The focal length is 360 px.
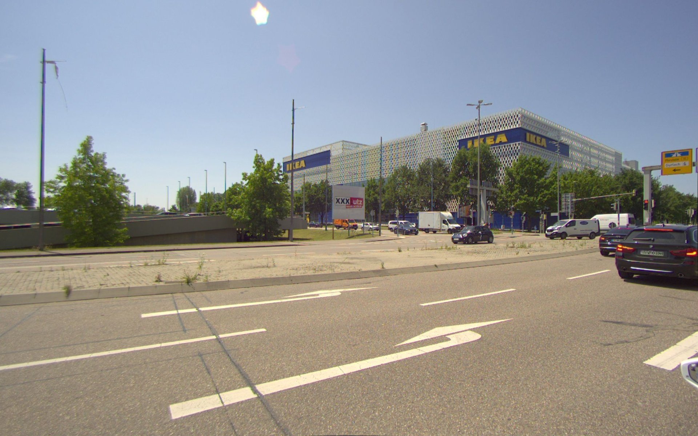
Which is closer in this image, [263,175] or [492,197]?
[263,175]

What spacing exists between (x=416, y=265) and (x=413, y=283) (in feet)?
7.97

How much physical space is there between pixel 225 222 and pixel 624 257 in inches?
1257

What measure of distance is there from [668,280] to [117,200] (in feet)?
102

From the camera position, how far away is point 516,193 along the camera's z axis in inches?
2836

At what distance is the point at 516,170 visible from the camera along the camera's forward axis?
7354 cm

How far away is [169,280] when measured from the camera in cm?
850

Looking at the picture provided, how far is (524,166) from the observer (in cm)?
7148

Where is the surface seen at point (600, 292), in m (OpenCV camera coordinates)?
(5.40, 1.49, 7.76)

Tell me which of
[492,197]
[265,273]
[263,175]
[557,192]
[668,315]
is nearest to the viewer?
[668,315]

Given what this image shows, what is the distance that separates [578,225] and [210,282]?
1478 inches

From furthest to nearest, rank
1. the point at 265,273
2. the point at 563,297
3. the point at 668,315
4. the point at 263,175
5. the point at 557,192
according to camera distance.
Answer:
the point at 557,192 → the point at 263,175 → the point at 265,273 → the point at 563,297 → the point at 668,315

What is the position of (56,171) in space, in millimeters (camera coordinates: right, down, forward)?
(-20361, -3277, 24680)

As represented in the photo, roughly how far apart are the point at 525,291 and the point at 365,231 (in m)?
38.5

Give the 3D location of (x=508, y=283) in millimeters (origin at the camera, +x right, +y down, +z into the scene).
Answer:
(3890, 1495, 8895)

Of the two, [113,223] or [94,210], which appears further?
[113,223]

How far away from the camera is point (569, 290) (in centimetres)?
792

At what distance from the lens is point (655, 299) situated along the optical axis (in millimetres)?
6996

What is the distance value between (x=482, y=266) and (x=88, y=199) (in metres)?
25.6

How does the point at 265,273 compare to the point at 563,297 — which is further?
the point at 265,273

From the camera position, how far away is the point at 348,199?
4714 cm

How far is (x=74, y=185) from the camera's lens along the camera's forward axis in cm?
2643

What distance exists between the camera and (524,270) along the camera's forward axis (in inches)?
432
